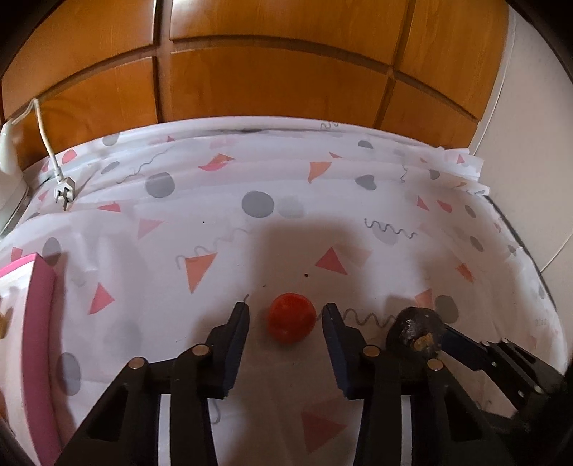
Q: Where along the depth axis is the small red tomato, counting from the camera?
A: 11.8 centimetres
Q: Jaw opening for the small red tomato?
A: 2.7 centimetres
